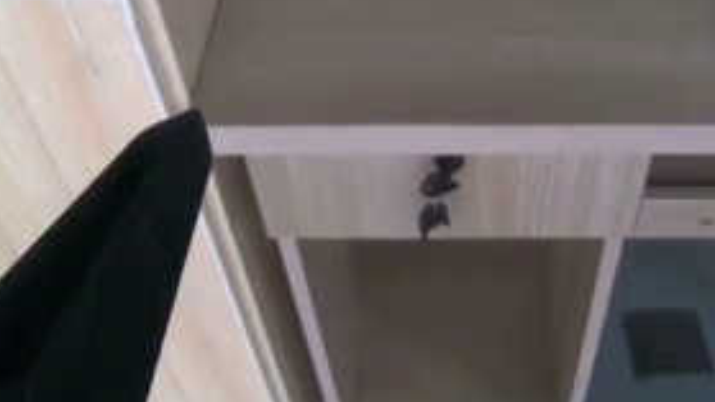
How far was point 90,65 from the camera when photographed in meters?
0.525

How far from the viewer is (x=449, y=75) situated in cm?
57.5

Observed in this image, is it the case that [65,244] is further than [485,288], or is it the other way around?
[485,288]

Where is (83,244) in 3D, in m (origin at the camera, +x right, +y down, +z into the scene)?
(-0.031, 0.005, 0.101)

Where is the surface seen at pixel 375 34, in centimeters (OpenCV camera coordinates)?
(1.4, -11.9, 60.3)

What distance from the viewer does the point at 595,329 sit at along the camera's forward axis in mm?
790

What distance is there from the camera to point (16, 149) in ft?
1.927

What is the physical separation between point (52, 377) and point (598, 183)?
21.57 inches

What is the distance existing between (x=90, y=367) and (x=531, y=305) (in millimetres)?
1008

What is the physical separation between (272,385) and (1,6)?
0.461m

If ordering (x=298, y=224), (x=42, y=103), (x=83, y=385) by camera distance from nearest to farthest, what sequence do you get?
(x=83, y=385), (x=42, y=103), (x=298, y=224)

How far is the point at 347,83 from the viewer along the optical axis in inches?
22.68

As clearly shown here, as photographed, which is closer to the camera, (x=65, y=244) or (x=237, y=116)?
(x=65, y=244)

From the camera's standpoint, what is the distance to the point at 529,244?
1120 millimetres

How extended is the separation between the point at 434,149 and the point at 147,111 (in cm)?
18.5

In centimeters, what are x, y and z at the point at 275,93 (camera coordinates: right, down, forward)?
(-5.4, -7.2, 57.5)

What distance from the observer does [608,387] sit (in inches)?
43.57

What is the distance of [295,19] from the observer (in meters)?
0.620

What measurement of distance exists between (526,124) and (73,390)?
476 millimetres

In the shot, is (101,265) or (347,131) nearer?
(101,265)

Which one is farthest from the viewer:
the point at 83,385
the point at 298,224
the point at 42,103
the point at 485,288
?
the point at 485,288

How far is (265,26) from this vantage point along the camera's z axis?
2.021 feet

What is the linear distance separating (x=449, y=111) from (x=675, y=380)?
2.387ft
